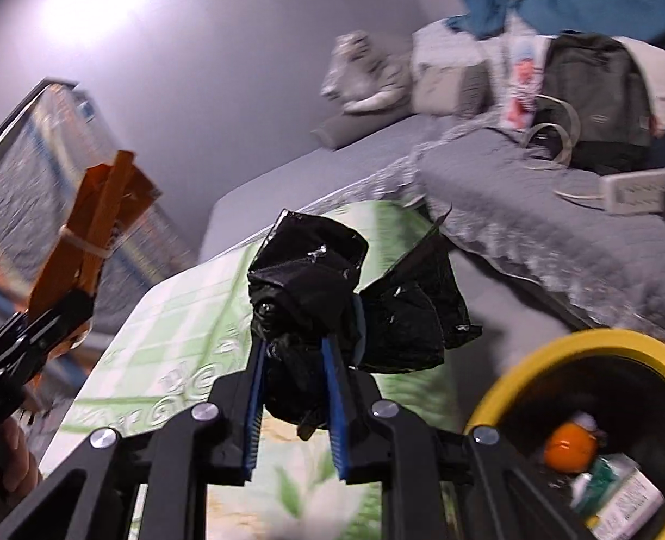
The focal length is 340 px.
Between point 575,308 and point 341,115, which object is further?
point 341,115

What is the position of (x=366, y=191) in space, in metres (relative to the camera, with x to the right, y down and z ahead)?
(0.131, -0.291, 1.219)

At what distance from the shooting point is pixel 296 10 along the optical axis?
1636 millimetres

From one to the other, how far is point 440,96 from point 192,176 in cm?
155.0

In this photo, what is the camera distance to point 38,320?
124mm

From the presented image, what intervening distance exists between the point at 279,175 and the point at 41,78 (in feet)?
6.065

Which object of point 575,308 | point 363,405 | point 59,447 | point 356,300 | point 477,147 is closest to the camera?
point 363,405

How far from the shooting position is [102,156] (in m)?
1.320

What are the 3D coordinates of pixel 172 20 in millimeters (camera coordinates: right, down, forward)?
(-929, -1554, 1451)

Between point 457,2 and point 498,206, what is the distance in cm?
164.7

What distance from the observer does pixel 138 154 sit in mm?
1769

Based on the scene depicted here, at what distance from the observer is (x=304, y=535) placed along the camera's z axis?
21.2 centimetres

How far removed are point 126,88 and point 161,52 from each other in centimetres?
31.4

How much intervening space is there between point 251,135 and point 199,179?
43.6 centimetres

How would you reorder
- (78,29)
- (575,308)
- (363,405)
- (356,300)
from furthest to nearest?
(78,29), (575,308), (356,300), (363,405)

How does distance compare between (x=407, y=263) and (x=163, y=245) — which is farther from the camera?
(x=163, y=245)

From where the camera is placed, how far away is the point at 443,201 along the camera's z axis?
1.091 meters

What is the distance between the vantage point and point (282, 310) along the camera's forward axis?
134mm

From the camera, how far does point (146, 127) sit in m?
1.712

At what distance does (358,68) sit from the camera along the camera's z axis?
1.676 m

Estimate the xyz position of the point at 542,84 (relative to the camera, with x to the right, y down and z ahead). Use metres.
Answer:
(0.689, -0.574, 0.784)

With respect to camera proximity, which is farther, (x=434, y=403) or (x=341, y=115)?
(x=341, y=115)

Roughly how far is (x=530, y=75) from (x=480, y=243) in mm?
638
